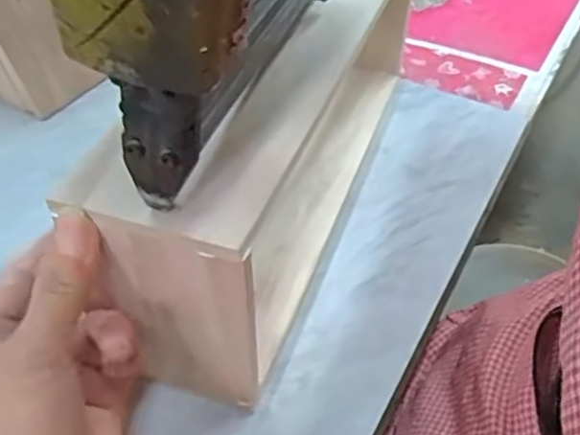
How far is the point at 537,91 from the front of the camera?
571mm

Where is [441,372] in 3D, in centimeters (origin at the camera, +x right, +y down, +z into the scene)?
(9.8, 10.0, 42.3)

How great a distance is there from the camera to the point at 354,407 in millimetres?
348

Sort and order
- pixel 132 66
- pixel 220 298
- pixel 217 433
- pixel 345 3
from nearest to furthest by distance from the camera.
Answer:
pixel 132 66 → pixel 220 298 → pixel 217 433 → pixel 345 3

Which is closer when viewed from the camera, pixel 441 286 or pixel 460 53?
pixel 441 286

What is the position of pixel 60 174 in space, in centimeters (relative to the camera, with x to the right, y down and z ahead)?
(-16.2, -3.0, 48.2)

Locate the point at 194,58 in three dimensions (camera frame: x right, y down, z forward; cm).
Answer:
(-2.9, -4.8, 20.2)

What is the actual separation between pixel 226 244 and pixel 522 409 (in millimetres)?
178

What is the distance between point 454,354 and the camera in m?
0.423

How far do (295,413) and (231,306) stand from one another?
0.093 metres

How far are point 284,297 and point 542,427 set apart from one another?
16.0 cm

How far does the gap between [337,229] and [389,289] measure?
5.9 cm

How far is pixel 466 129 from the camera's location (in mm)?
524

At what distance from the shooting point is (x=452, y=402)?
379 millimetres

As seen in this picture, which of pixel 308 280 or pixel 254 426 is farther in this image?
pixel 308 280

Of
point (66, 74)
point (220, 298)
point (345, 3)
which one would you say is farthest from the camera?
point (66, 74)

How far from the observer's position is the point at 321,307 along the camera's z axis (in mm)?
396

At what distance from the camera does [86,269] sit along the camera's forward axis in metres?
0.278

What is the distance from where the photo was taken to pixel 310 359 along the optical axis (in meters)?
0.369

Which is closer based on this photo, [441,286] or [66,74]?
[441,286]

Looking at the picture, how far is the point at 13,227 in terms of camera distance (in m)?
0.442

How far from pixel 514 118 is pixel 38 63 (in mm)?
377

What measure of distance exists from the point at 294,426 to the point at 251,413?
24 mm
